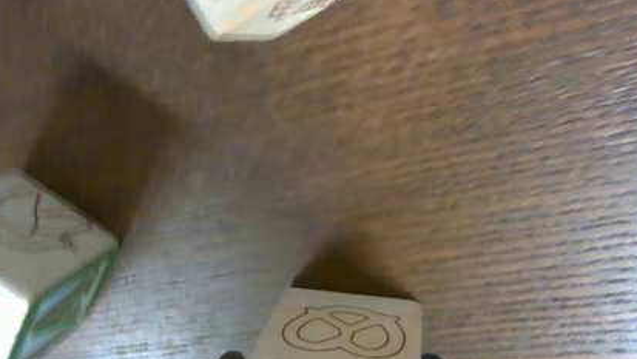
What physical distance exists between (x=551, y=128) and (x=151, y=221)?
3.50 inches

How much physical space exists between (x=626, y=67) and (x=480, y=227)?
0.039 meters

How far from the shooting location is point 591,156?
9.3 centimetres

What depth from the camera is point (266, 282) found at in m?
0.116

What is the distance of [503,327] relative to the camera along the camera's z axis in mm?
106

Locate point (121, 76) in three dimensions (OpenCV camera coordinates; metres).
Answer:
(-0.043, -0.022, 0.111)

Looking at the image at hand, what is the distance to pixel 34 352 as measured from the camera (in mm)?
110

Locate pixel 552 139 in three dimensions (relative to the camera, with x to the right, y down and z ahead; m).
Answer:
(0.045, -0.008, 0.094)

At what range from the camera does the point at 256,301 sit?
0.118 meters

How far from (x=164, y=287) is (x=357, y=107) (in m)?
0.065

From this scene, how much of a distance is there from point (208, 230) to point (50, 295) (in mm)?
34

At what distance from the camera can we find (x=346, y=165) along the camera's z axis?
0.105 m

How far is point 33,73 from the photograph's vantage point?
11.5cm

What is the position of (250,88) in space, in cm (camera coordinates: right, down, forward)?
(-1.4, -1.9, 10.5)

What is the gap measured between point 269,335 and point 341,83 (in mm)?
50

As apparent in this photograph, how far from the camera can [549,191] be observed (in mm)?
97

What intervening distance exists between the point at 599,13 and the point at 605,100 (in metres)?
0.016

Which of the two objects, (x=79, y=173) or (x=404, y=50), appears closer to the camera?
(x=404, y=50)

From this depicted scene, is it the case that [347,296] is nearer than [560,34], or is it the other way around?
[560,34]

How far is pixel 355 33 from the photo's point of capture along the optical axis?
9.7 cm
